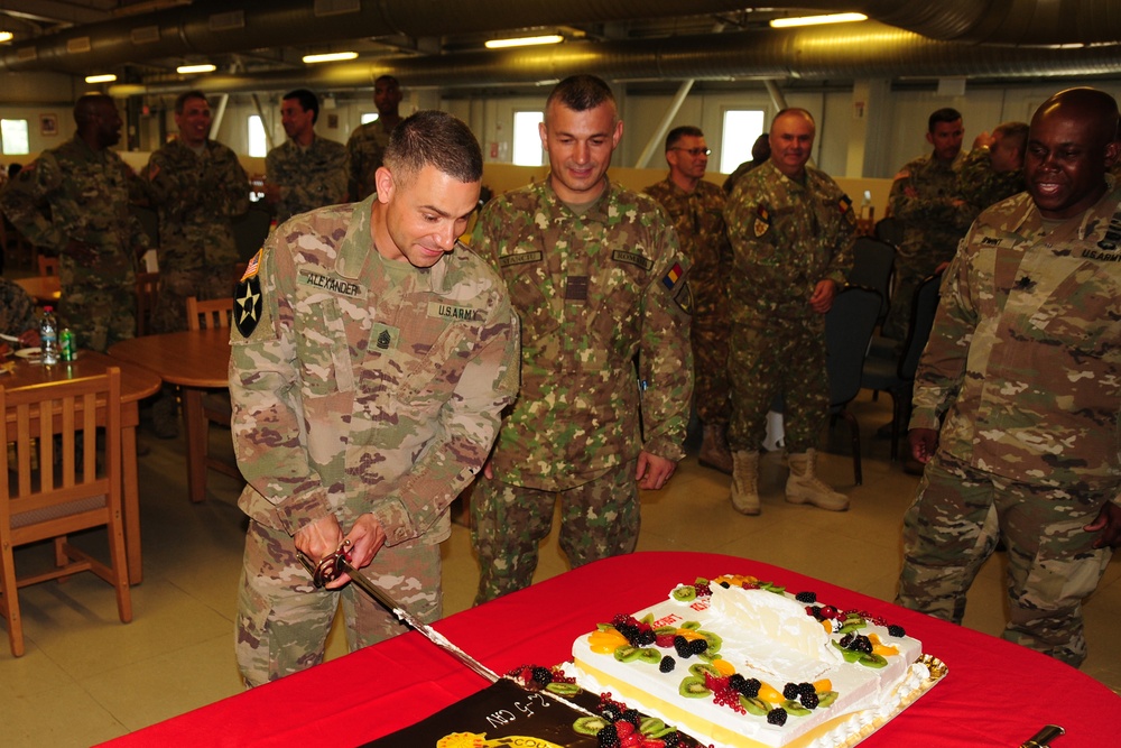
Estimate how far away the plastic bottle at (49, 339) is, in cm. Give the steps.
Endpoints: (47, 305), (49, 365)
True span ≈ 24.0 cm
Apparent span = √((49 − 47)² + (365 − 305)²) = 60 px
Focal length ≈ 920 px
Distance from the camera = focal length × true span / apparent span = 920 × 24.0 / 60 = 368.0 cm
